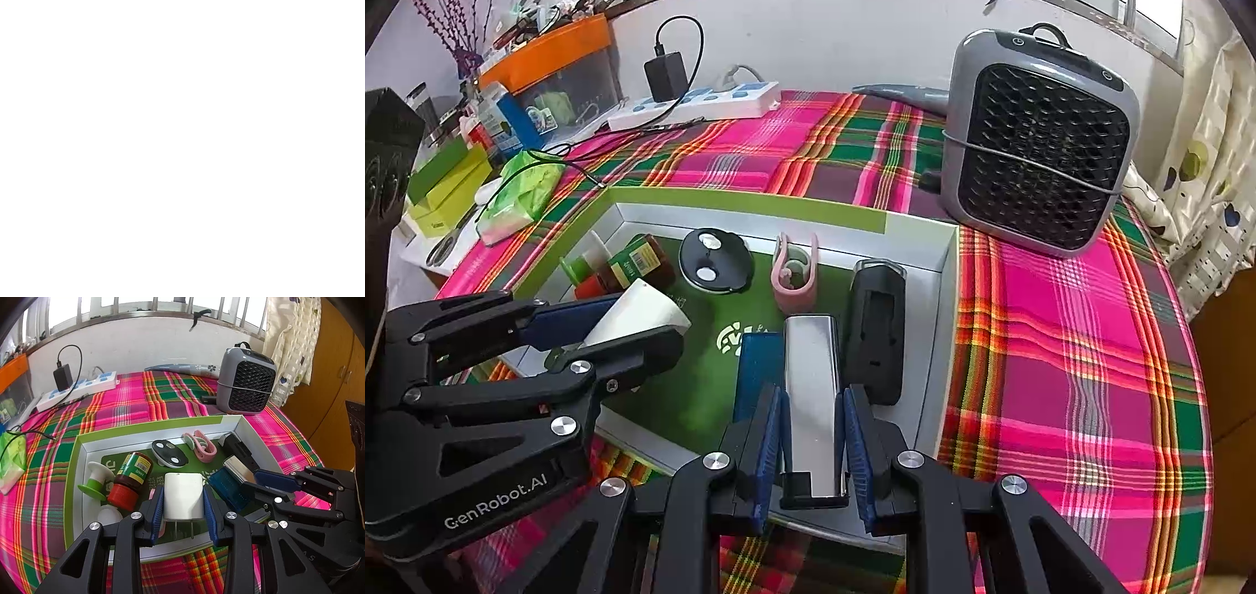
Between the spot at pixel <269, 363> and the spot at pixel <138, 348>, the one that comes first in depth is the spot at pixel <269, 363>.
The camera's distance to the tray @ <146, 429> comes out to 17.1 centimeters.
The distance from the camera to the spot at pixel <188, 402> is 25.5 centimeters.
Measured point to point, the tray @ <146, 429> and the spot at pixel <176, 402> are 10.9 centimeters apart.
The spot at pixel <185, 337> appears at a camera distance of 41.6 centimeters.
